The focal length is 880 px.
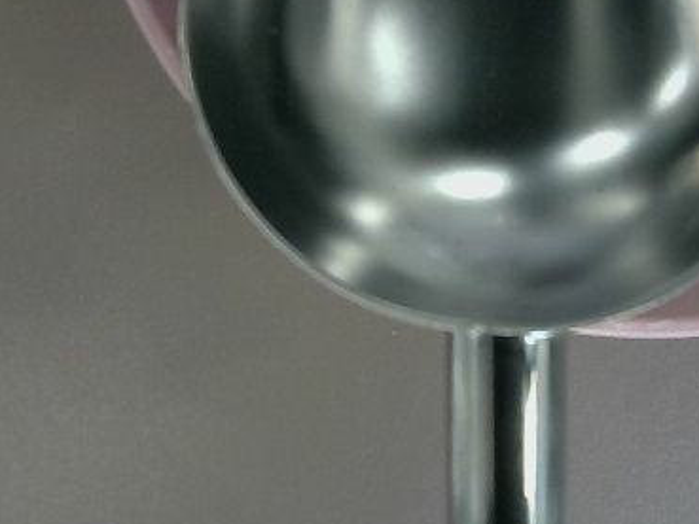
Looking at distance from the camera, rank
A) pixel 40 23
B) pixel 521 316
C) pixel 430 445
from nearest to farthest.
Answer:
pixel 521 316 < pixel 40 23 < pixel 430 445

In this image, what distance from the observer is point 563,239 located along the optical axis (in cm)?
12.5

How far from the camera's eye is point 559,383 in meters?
0.128

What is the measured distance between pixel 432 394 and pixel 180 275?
84 mm

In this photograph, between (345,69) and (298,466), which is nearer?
(345,69)

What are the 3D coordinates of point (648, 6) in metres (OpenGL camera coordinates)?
(0.045, 0.039, -0.127)

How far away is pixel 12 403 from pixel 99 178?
3.16 inches

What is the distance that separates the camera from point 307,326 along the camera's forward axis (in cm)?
26.9

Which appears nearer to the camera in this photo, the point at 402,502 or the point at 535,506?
the point at 535,506

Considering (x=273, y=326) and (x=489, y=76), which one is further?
(x=273, y=326)

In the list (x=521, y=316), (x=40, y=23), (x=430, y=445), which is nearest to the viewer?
(x=521, y=316)

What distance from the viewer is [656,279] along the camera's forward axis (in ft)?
0.402

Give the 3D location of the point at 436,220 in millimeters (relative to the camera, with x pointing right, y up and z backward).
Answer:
(13, 6, -129)

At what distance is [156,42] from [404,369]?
0.447 feet

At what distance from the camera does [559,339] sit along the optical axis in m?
0.126

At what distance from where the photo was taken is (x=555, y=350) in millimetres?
126

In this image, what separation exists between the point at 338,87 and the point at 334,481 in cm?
17.9

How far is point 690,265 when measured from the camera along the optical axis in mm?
123

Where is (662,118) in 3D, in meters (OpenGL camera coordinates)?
(0.047, 0.021, -0.127)

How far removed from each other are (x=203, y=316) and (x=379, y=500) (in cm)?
8.0

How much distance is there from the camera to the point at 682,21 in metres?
0.127

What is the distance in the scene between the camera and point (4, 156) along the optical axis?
0.874 ft

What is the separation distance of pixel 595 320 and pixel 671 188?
0.023 m
